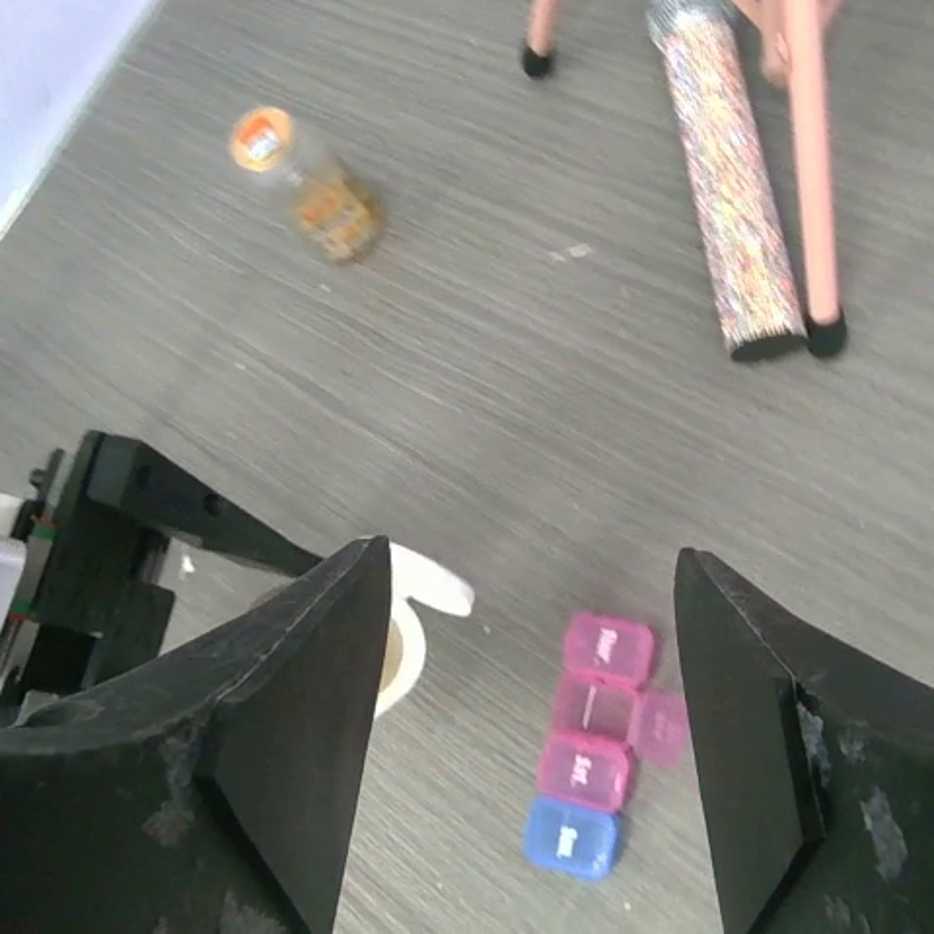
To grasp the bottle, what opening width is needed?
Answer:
Width-wise, the bottle comes in at 42 mm.
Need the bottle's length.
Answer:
In real life, the bottle is about 100 mm long.
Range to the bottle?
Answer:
Along the camera's viewing axis, the bottle is 440 mm out.
